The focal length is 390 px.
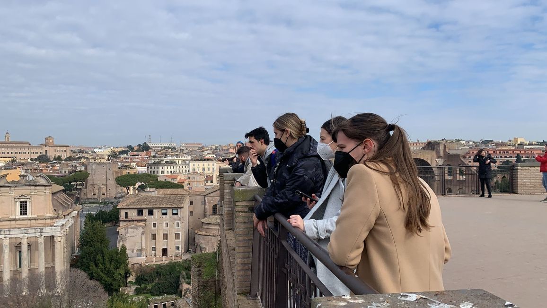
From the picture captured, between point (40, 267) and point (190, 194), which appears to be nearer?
point (40, 267)

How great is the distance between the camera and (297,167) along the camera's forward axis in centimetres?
330

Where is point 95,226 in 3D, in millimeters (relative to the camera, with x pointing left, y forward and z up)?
(20490, 44906, -8321)

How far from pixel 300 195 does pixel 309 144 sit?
0.55m

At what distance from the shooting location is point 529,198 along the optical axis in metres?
11.6

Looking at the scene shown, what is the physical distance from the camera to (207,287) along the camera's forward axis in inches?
450

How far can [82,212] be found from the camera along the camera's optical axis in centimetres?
7975

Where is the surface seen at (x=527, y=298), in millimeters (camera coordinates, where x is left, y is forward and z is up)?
(-2565, 3928, -1453)

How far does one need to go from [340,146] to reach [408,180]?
0.48 metres

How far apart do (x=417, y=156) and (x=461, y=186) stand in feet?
23.9

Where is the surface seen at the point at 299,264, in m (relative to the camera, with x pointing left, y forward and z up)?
(-0.14, 2.11, -0.60)

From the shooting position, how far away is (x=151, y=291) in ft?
132

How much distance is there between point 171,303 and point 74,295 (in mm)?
9368

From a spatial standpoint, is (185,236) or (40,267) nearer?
(40,267)

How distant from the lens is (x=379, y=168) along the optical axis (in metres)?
1.82

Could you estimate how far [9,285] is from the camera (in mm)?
27375

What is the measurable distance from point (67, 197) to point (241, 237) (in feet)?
178

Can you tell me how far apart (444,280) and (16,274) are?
45.5 metres

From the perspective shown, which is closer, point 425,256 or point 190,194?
point 425,256

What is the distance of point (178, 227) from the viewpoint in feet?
177

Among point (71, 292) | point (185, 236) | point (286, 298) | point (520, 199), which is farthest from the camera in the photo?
point (185, 236)

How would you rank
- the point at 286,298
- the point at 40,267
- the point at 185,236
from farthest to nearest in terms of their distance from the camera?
the point at 185,236 > the point at 40,267 > the point at 286,298

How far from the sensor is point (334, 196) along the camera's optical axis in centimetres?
247
